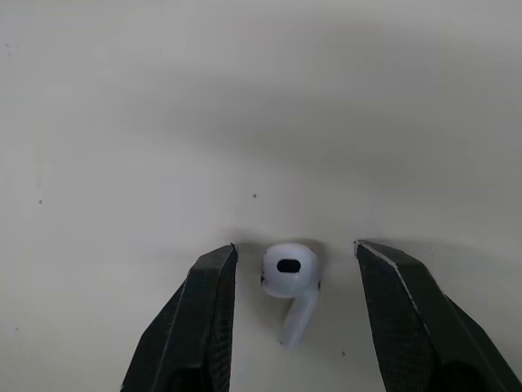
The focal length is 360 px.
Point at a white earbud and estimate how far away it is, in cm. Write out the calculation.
Location: (290, 264)
Edges: (290, 243), (290, 348)
Apparent size = 348 - 243 = 105 px
Physical size: about 3.1 cm
Depth = focal length * physical size / apparent size = 360 * 3.1 / 105 = 10.6 cm
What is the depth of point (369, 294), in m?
0.099
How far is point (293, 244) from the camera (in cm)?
10.2
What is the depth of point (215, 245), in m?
0.106
